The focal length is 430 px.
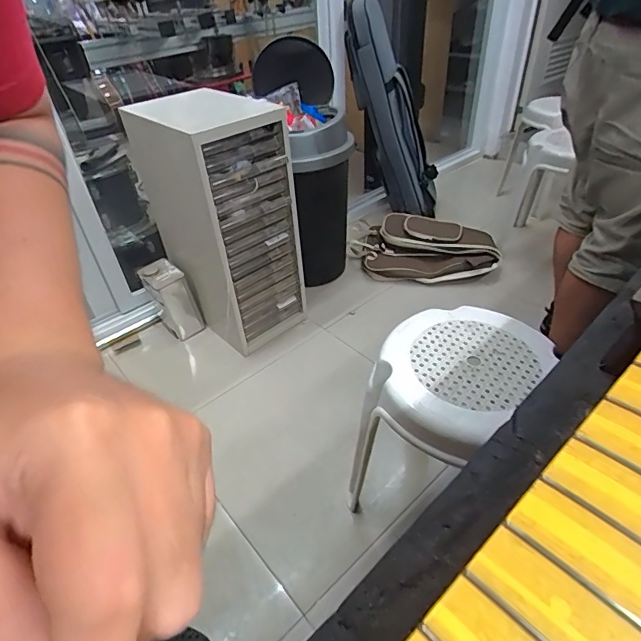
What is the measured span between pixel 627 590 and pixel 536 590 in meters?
0.026

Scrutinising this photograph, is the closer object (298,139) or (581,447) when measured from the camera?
(581,447)

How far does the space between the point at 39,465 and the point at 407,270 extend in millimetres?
1631

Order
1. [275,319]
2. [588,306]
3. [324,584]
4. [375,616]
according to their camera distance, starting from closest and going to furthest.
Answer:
[375,616]
[324,584]
[588,306]
[275,319]

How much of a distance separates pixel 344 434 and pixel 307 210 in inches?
33.82

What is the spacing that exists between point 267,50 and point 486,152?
5.165 feet

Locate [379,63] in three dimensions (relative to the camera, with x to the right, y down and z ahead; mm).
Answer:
(227, -986, 1648)

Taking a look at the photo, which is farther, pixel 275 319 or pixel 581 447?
pixel 275 319

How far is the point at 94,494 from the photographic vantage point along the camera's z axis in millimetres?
116

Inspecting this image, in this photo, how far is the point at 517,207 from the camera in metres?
1.883

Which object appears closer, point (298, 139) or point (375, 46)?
point (298, 139)

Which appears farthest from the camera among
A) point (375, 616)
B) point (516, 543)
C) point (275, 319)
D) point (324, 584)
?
point (275, 319)

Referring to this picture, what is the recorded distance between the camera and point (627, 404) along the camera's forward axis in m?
0.178

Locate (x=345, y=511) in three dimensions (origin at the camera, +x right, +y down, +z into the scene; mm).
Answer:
(58, 442, 993)

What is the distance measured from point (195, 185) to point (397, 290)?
34.22 inches

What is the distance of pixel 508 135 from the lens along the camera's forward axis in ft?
8.071

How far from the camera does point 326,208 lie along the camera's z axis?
160.7 cm

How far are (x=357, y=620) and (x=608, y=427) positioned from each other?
0.133 m

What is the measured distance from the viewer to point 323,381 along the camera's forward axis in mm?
1341

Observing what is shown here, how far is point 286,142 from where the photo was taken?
115.8 centimetres

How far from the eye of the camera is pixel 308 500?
1.015 meters

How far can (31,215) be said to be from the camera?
26.1 centimetres

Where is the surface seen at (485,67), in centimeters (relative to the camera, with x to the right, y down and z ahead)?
(93.8, -143.5, 243.8)
